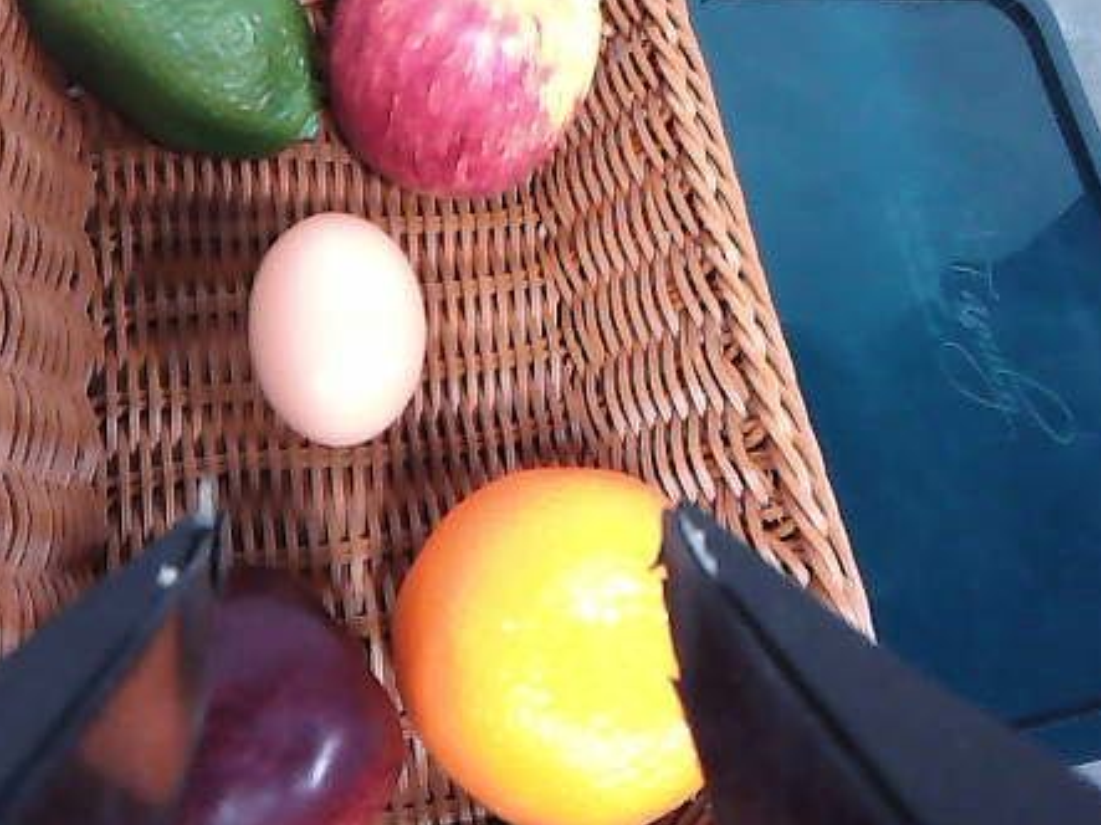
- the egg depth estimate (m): 0.265
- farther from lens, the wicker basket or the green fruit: wicker basket
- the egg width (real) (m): 0.043
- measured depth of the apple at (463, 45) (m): 0.269
